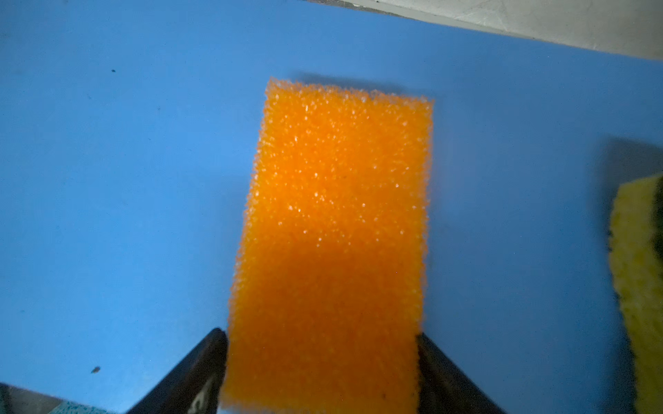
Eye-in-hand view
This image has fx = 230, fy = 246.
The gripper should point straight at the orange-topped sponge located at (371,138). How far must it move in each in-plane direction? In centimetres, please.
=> right by 2.0, up by 7.0
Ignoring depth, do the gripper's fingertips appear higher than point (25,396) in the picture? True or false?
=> true
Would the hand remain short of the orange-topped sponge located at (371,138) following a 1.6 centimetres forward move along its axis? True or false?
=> true
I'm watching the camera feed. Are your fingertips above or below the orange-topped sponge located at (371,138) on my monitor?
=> below
